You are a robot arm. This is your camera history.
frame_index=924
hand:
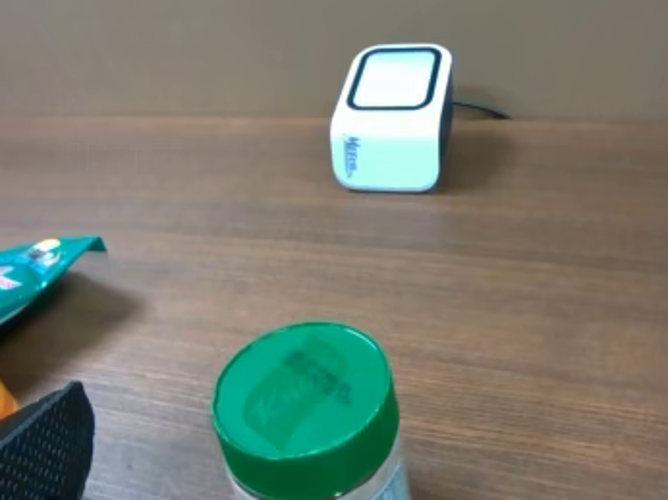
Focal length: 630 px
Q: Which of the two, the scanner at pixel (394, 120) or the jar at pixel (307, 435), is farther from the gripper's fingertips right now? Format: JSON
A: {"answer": "scanner"}
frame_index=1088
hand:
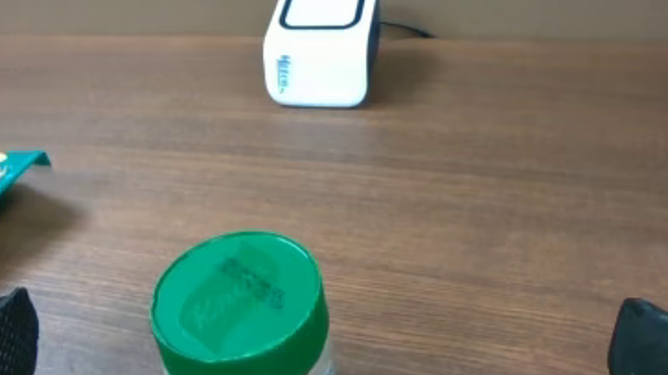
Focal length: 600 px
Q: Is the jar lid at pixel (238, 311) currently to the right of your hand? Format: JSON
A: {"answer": false}
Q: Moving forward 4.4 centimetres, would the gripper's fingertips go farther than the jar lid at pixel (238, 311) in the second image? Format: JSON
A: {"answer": false}
